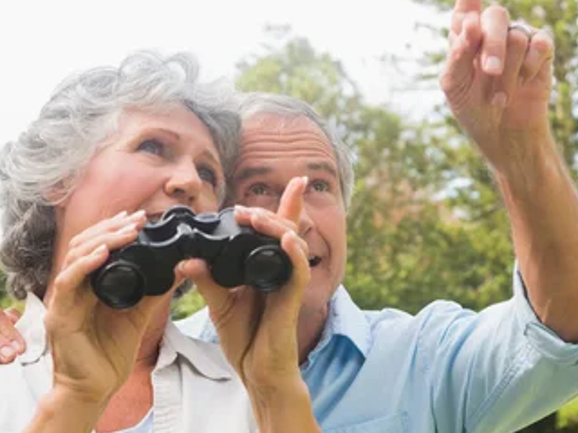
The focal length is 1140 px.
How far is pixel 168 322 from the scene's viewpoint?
217 centimetres

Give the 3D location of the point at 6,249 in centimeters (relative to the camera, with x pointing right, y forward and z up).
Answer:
(-55, 225, -6)

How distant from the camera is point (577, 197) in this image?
6.80 ft

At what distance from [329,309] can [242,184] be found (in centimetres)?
35

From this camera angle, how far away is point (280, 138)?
7.98ft

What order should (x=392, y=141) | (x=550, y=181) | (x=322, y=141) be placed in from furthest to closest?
(x=392, y=141) → (x=322, y=141) → (x=550, y=181)

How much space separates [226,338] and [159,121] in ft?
1.53

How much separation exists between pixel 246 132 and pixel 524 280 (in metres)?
0.69

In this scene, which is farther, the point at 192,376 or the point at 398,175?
the point at 398,175

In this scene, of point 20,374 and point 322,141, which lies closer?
point 20,374

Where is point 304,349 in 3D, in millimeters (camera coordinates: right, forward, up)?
(34, 2475, -288)

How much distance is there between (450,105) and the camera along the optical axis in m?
2.00

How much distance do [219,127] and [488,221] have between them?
57.3ft

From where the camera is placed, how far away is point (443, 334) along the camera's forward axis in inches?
97.4

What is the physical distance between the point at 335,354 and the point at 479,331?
318 mm

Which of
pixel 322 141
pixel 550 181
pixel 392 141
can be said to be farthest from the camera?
pixel 392 141

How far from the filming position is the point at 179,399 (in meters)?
2.04

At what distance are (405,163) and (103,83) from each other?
56.5 feet

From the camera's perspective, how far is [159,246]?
67.0 inches

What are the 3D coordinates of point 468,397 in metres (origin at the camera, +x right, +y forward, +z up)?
(0.37, 2.36, -0.38)

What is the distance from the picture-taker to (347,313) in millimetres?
2500

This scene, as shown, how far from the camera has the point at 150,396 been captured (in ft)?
6.84

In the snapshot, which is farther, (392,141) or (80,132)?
(392,141)
